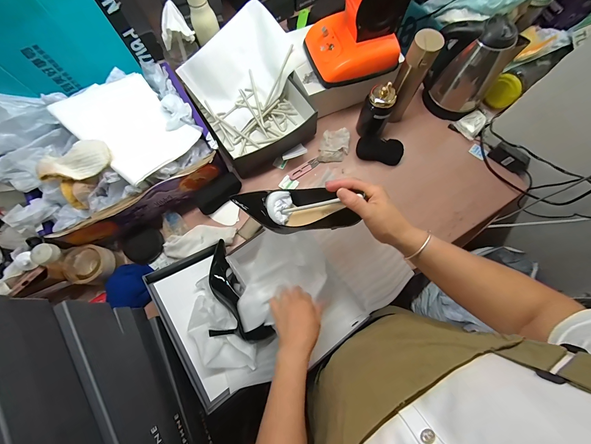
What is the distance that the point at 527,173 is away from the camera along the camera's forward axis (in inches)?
27.73

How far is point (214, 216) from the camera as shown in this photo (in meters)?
0.693

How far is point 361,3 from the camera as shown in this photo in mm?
546

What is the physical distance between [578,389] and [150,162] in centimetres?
68.2

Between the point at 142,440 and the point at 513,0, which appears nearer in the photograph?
the point at 142,440

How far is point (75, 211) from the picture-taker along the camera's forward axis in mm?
548

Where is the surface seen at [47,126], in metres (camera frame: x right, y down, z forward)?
(-0.559, -0.216, 0.582)

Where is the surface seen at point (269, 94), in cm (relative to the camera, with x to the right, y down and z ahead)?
(-7.5, -36.5, 74.2)

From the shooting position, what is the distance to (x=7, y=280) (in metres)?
0.558

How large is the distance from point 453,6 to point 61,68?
3.051ft

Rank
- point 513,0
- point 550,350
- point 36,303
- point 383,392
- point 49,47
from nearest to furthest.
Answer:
point 550,350 < point 383,392 < point 36,303 < point 49,47 < point 513,0

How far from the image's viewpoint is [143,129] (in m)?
0.592

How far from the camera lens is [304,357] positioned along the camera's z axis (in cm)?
41.7

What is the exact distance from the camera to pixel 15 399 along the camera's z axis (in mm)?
255

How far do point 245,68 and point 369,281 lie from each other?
677 mm

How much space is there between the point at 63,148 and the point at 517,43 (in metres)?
1.080

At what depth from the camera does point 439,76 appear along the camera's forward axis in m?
0.727

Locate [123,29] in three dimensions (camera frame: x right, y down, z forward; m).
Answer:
(-0.369, -0.414, 0.556)

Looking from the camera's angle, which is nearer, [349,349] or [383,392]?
[383,392]

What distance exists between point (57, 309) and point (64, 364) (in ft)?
0.261

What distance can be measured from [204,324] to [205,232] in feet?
0.725

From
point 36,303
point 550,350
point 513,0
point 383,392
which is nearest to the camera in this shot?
point 550,350
